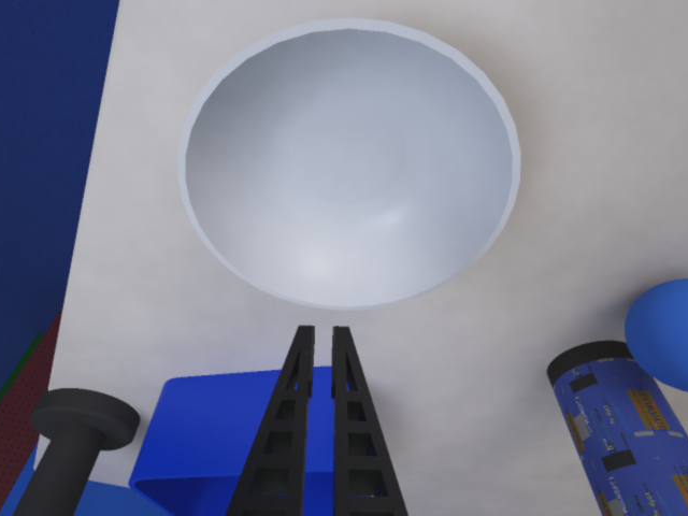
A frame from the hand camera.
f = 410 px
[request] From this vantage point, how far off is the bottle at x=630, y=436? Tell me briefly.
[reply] Depth: 260 millimeters.
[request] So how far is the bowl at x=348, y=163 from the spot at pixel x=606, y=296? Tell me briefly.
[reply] approx 198 millimeters
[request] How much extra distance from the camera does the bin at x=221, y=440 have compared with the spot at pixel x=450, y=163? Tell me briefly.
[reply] It's 111 millimeters deeper.
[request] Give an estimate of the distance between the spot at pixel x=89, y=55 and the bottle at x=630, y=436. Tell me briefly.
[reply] roughly 1168 millimeters
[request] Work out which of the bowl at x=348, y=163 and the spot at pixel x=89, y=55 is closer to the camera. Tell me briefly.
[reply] The bowl at x=348, y=163.
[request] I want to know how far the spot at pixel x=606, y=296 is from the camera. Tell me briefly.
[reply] It's roughly 275 millimeters from the lens.
